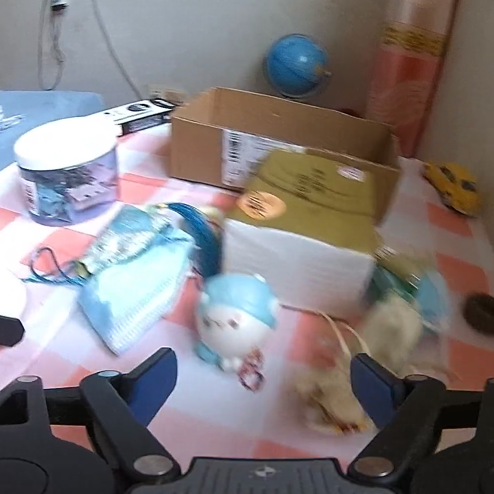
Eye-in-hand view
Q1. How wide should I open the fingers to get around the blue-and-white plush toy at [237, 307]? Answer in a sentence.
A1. The width of the blue-and-white plush toy at [237, 307] is 4.3 cm.

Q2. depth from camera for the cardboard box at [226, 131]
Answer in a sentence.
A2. In this image, the depth of the cardboard box at [226, 131] is roughly 32.8 cm.

